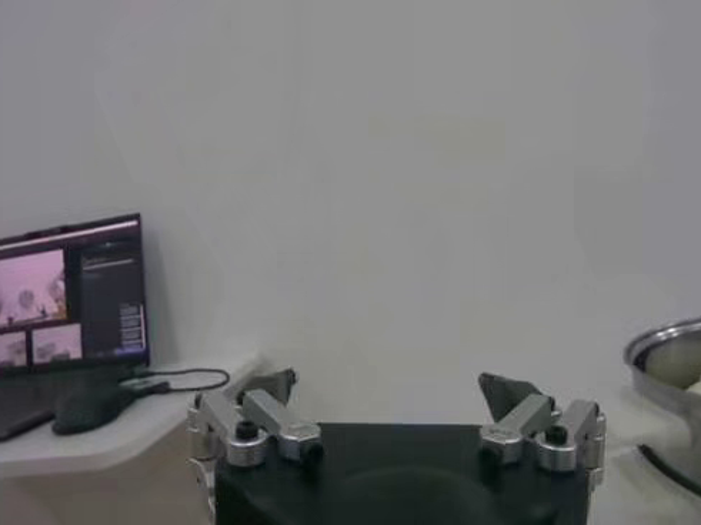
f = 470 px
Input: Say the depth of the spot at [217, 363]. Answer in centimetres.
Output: ~77.0 cm
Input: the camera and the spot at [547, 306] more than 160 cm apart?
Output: no
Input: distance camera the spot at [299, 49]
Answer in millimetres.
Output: ~762 mm
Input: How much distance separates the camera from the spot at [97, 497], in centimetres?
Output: ~88.7 cm
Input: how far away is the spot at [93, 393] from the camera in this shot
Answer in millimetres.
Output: ~559 mm
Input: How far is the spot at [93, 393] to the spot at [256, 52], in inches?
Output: ~22.2 in
